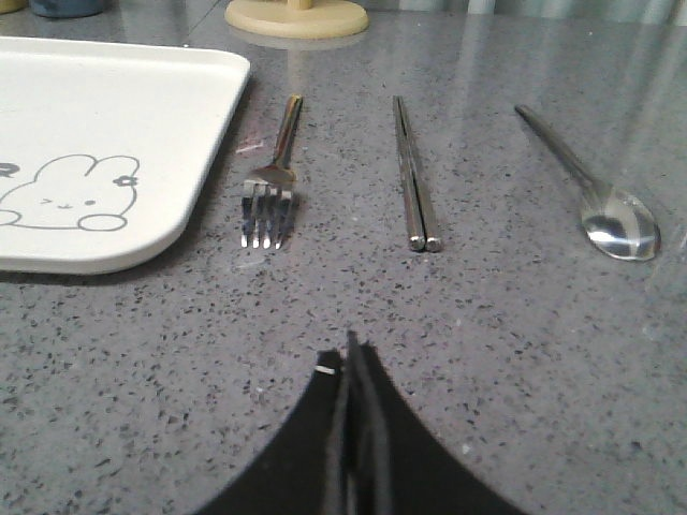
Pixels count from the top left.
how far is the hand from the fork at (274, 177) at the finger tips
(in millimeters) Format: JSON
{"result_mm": 152}
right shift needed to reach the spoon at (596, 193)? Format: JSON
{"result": true}
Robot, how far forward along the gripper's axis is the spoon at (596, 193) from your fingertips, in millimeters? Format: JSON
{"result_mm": 178}
